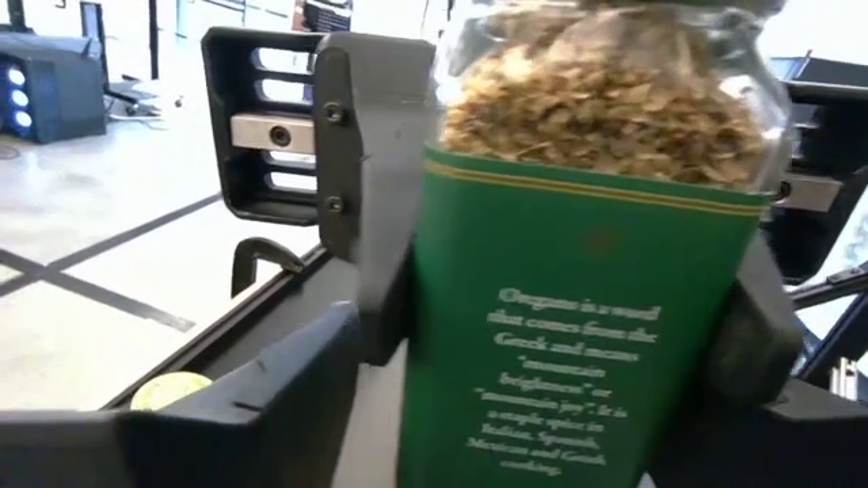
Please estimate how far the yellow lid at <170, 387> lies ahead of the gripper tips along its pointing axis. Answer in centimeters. 13.7 cm
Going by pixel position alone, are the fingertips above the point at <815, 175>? no
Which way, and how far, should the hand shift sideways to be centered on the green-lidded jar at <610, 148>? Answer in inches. 0.5 in to the right
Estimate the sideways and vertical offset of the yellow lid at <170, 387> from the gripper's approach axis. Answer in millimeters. 184 mm to the left; 125 mm down
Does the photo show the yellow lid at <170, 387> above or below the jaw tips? below
